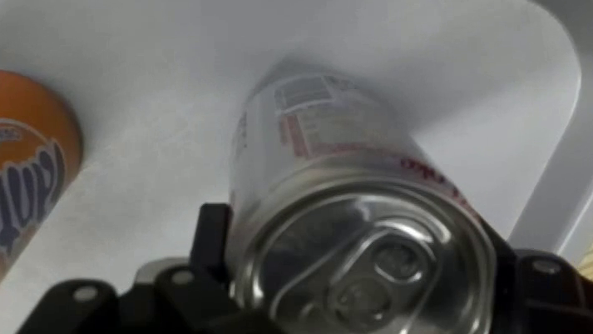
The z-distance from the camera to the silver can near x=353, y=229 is 13.5 centimeters.
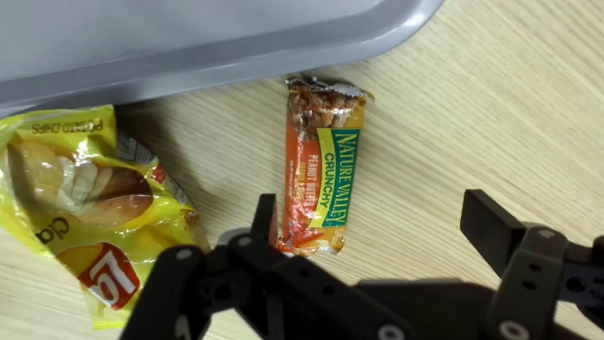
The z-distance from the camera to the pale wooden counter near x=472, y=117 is 22.2 centimeters.
